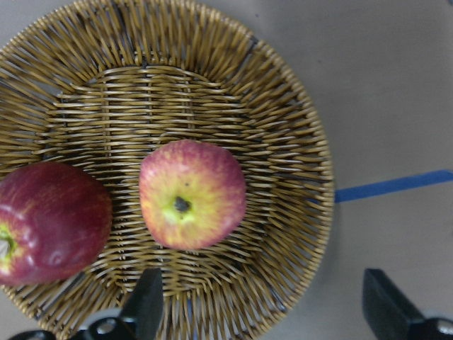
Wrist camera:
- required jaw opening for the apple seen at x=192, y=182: 3 inches
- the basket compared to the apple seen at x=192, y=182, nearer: The apple
